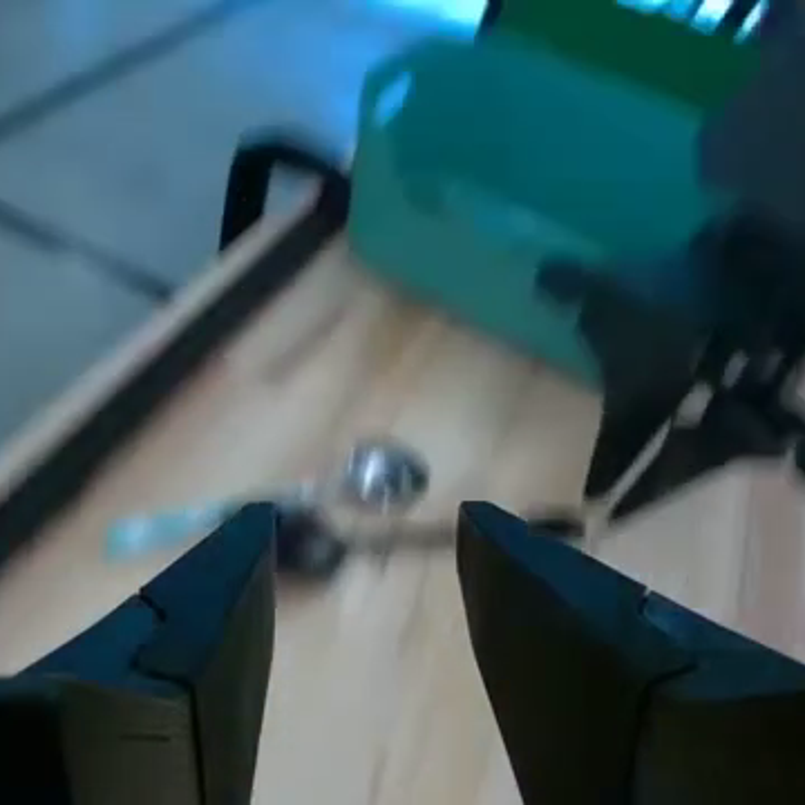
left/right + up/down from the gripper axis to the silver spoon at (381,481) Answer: right by 3.2 cm / down by 11.8 cm
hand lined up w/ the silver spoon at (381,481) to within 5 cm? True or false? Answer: false
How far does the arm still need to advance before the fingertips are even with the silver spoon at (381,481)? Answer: about 26.5 cm
